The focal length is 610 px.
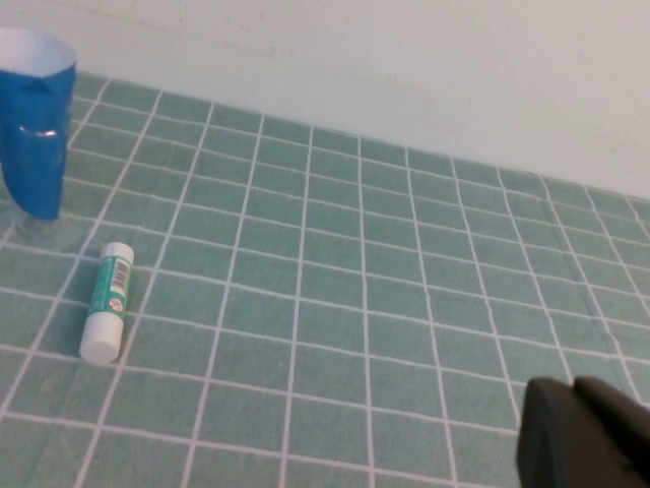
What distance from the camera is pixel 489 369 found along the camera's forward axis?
1.291ft

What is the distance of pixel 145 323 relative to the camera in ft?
1.14

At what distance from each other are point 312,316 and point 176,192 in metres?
0.14

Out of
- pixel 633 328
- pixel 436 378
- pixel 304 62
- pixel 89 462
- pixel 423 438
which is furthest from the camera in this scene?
pixel 304 62

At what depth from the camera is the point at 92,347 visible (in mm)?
314

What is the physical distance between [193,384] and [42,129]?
0.513 ft

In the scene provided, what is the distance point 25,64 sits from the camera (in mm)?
328

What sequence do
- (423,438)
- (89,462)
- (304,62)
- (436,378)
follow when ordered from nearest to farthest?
(89,462)
(423,438)
(436,378)
(304,62)

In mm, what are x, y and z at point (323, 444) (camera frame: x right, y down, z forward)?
(3, 101, 322)

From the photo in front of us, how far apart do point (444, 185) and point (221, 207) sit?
0.21 metres

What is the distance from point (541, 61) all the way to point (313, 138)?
0.675 feet

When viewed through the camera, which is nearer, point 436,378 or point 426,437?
point 426,437

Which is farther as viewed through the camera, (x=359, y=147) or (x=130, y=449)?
(x=359, y=147)

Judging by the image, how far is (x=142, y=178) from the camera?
443mm

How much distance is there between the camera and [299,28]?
0.51 metres

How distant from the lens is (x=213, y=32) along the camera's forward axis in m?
0.51

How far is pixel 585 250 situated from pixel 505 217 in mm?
72

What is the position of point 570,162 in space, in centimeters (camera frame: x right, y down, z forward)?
(24.3, -8.6, 59.5)

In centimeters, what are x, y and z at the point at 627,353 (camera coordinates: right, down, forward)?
(22.1, 7.2, 44.1)

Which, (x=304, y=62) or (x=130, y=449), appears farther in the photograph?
(x=304, y=62)

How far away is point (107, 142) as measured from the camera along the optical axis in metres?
0.46

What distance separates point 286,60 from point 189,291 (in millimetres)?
247

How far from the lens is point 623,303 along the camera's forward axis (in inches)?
19.04
